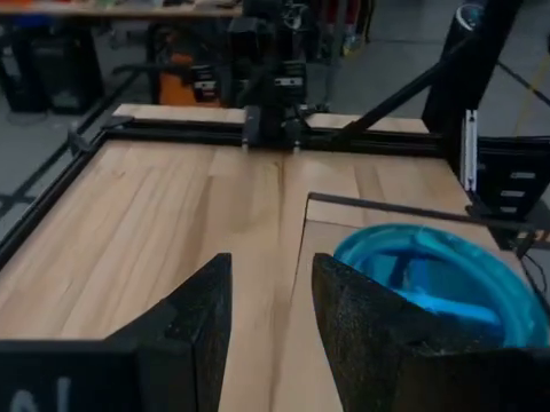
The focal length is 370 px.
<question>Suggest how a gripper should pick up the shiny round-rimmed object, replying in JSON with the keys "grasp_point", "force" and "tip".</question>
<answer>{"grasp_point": "the rim, with one finger on each side of its edge", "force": "gentle", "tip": "lift slowly and keep it level in case something is inside"}</answer>
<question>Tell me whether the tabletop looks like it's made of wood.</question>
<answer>Yes, it looks wooden.</answer>
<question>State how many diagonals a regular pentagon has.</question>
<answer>A regular pentagon has five diagonals.</answer>
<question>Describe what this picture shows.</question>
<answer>A black gripper points out over a light wooden tabletop with a dark metal frame, with a shiny blue round-rimmed object on the right and a cluttered workshop-like room behind.</answer>
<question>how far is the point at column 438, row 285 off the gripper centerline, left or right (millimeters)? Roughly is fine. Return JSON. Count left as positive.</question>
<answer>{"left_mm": -155}</answer>
